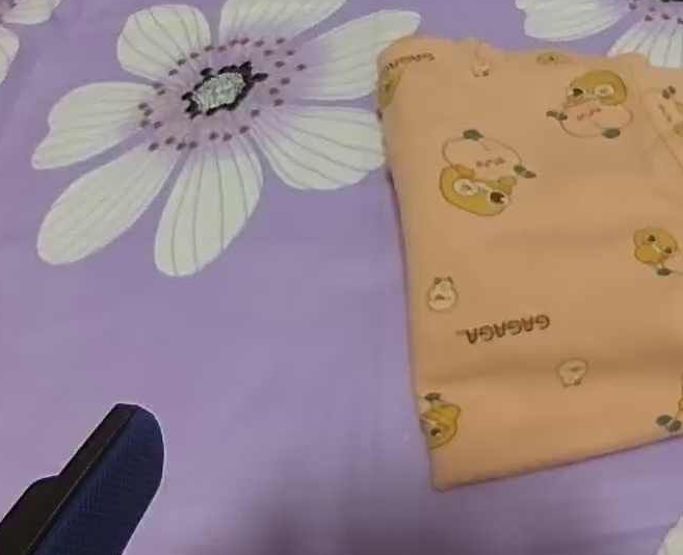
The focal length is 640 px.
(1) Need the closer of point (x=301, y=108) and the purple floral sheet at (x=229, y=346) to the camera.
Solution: The purple floral sheet at (x=229, y=346)
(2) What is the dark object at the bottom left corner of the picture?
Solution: A gripper finger
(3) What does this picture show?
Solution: A folded light orange piece of fabric with cartoon animal prints lies on a purple sheet with large white flowers, and part of a dark gripper shows at the lower left.
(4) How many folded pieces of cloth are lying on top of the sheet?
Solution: One
